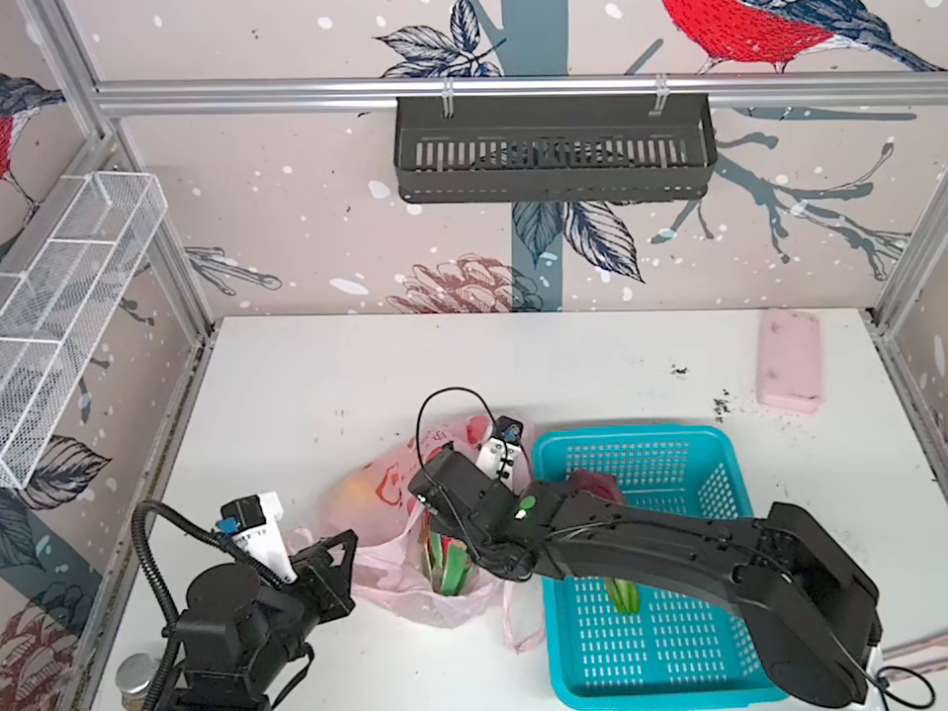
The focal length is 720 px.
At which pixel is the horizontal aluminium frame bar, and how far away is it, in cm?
(108, 93), 96.3 cm
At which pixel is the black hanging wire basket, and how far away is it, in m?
(506, 147), 1.100 m
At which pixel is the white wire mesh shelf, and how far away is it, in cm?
(6, 394), 73.9 cm
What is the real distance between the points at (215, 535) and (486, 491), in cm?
25.2
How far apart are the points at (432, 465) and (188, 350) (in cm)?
76.9
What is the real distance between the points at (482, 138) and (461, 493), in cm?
53.2
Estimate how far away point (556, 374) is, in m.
1.171
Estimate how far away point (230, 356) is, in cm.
121.7
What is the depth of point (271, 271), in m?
1.233
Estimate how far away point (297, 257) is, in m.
1.193
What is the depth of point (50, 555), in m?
0.881
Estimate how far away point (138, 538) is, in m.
0.556
